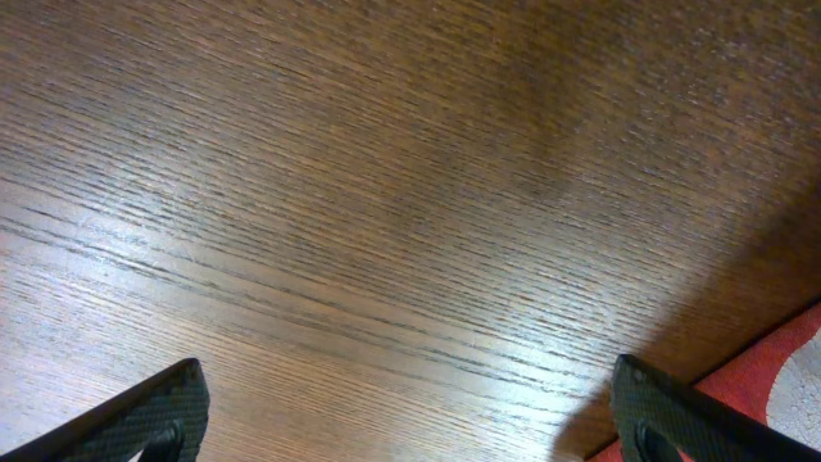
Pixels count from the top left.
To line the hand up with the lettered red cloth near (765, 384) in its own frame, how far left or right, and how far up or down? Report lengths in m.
Right by 0.106 metres, down by 0.022 metres.
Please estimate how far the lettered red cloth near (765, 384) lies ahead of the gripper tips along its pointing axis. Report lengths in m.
0.019 metres.
